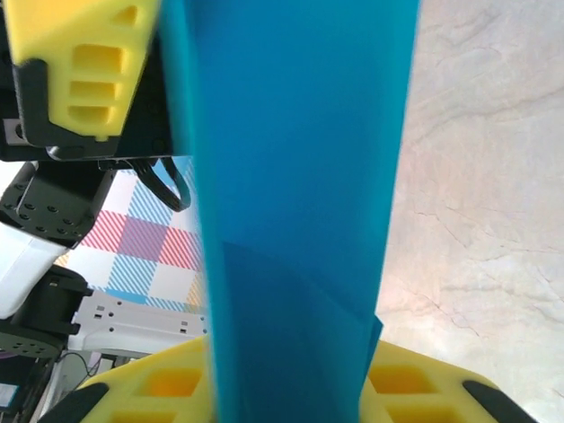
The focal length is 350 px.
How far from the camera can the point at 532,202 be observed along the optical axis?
0.301m

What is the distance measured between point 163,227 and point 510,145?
0.619m

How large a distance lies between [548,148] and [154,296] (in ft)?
2.367

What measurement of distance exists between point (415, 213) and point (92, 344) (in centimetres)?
41.9

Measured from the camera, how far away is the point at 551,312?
0.868ft

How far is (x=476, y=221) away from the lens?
1.138 feet

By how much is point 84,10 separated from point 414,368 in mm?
92

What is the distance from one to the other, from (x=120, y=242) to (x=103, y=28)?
27.45 inches

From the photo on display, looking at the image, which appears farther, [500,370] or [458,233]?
[458,233]

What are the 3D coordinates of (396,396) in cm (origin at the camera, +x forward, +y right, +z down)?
(6.0, 1.9, 3.1)

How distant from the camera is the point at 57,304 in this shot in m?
0.401

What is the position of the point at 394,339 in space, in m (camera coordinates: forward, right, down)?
(0.404, 0.129, 0.147)

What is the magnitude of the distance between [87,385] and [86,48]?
0.069 m

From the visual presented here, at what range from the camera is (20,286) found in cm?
31.2

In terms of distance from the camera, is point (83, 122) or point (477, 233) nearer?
point (83, 122)

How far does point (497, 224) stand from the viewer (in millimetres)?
325

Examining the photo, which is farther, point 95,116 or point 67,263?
point 67,263

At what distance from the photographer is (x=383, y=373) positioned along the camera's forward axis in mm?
70

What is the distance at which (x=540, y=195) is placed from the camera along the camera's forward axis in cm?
29.6

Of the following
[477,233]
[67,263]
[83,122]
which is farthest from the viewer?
[67,263]

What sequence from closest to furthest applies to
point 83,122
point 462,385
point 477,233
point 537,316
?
point 462,385 < point 83,122 < point 537,316 < point 477,233

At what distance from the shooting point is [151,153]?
137 millimetres

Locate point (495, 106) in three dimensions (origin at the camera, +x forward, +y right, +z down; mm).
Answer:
(364, 220, -109)
